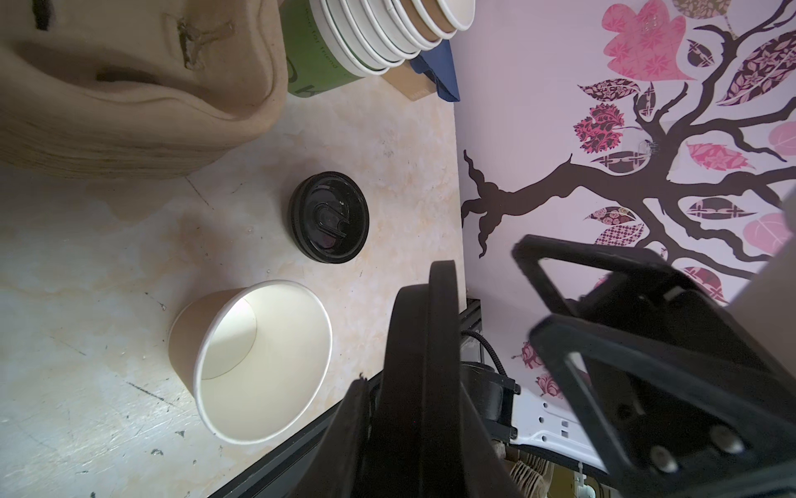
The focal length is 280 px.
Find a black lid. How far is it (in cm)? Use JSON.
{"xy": [330, 218], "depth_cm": 30.8}
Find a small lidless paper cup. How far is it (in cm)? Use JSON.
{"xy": [250, 339], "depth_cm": 24.7}
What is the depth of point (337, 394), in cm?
33.2
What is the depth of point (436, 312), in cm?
8.0
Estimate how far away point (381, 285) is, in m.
0.41
